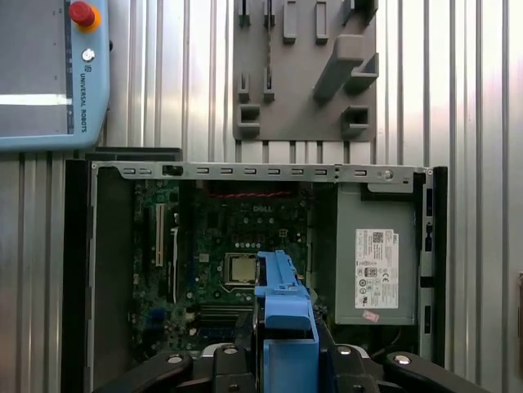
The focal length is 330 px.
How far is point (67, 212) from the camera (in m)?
0.300
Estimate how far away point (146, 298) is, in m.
0.452
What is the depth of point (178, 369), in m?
0.103
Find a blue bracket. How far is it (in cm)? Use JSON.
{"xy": [291, 359], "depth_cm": 12.8}
